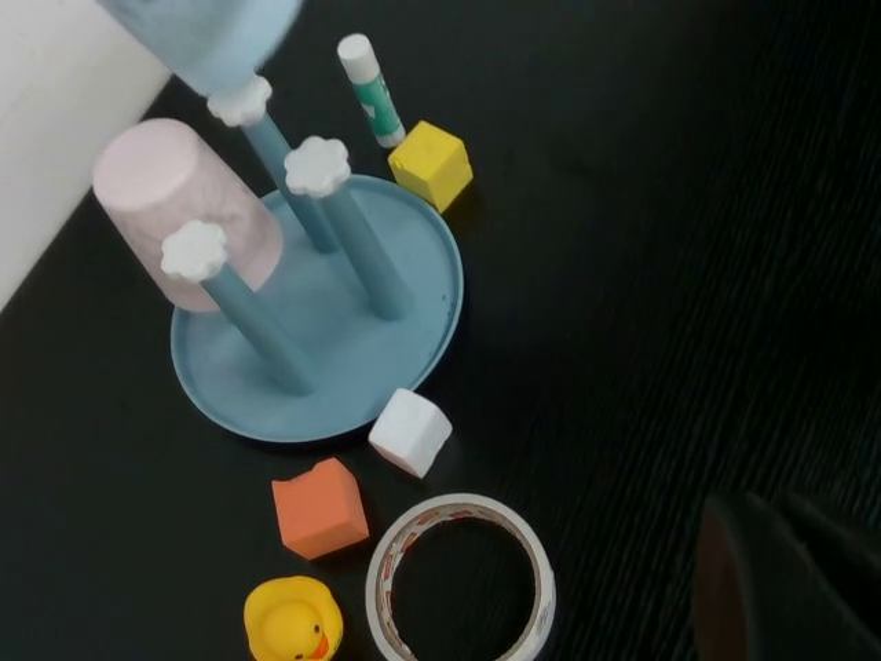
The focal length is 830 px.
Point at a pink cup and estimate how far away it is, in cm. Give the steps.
Location: (157, 179)
Edges: (136, 255), (234, 173)
Apparent size = √((234 - 136)² + (255 - 173)²) = 128 px
Real size ≈ 6.9 cm
Distance from the camera = focal length · real size / apparent size = 830 · 6.9 / 128 = 44.7 cm
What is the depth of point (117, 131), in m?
0.65
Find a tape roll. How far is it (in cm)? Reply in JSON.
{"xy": [457, 506], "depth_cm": 43.4}
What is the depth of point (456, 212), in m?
0.55
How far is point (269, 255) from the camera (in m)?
0.47
